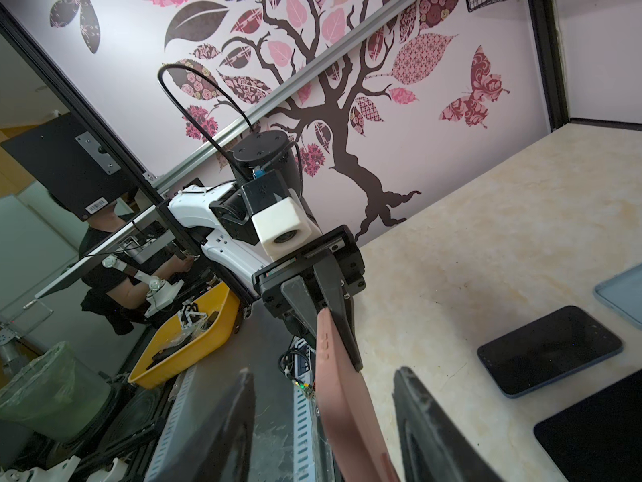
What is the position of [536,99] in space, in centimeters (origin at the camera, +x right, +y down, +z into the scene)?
(58.5, -35.9, 70.9)

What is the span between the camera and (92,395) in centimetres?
112.0

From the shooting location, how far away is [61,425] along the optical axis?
1.05m

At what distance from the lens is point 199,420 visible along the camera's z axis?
619mm

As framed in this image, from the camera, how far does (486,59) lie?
0.66 meters

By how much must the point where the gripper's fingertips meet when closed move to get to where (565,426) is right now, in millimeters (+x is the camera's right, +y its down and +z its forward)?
(263, 140, 200)

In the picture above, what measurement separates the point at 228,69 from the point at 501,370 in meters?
0.76

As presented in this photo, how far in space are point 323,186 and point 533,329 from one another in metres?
0.55

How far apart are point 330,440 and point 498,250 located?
53.9 centimetres

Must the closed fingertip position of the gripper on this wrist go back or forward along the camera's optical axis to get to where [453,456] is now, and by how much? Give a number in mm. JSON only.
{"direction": "back", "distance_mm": 37}

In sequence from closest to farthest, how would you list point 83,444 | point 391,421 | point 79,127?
point 391,421 → point 79,127 → point 83,444

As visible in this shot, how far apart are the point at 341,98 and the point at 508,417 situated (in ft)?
2.17

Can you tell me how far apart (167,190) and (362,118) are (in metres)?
0.55

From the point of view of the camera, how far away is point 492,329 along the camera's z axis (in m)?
0.42

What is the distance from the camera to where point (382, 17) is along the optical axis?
0.58m

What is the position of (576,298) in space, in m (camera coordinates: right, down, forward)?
(0.362, 0.076, 0.383)

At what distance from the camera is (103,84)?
24.43 inches

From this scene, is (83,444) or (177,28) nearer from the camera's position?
(177,28)

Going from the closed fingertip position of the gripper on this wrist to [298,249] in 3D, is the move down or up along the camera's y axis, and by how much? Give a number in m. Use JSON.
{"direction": "up", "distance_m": 0.039}

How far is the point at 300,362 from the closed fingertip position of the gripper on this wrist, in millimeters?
529

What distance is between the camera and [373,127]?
0.71 metres

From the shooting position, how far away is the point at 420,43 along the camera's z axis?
24.92 inches

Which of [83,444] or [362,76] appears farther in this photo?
[83,444]

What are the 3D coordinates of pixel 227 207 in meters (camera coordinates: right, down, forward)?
(-0.125, -0.043, 0.360)

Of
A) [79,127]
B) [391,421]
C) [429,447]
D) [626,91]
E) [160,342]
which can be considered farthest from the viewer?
[160,342]

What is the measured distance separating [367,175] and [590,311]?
53.3 centimetres

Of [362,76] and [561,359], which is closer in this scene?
[561,359]
